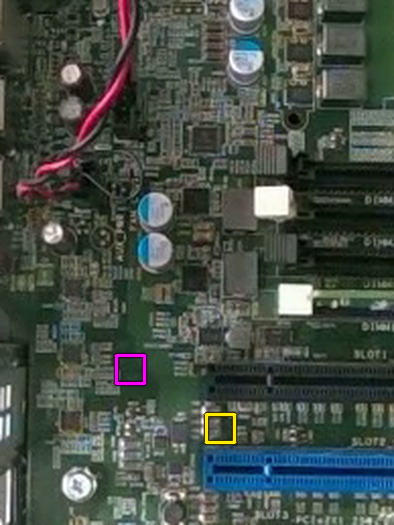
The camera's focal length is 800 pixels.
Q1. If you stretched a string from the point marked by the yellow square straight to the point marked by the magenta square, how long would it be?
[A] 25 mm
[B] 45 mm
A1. A

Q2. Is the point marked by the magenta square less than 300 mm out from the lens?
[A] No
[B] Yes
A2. B

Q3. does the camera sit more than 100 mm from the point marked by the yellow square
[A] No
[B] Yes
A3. B

